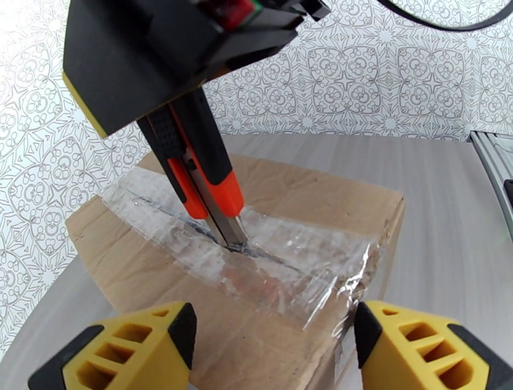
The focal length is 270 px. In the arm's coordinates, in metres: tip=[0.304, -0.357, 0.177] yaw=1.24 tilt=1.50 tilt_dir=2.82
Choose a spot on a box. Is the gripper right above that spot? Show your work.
Box: pixel (252, 347)
Spot straight below the gripper: (275, 318)
Gap right in the picture ≈ -0.010 m
Gap up in the picture ≈ -0.008 m
Picture right, in the arm's axes = (cos(yaw), sin(yaw)) = (cos(1.24), sin(1.24)) = (0.325, 0.946)
Picture up, in the arm's axes = (-sin(yaw), cos(yaw)) = (-0.946, 0.325)
Move = gap right × picture right + gap up × picture up = -0.010 × (0.325, 0.946) + (-0.008) × (-0.946, 0.325) = (0.004, -0.012) m
Goal = tip + move = (0.304, -0.357) + (0.004, -0.012) = (0.308, -0.369) m
Length of the move = √(0.004² + (-0.012)²) = 0.013 m
Lined up (within 0.02 m)? 0.013 < 0.02, so yes
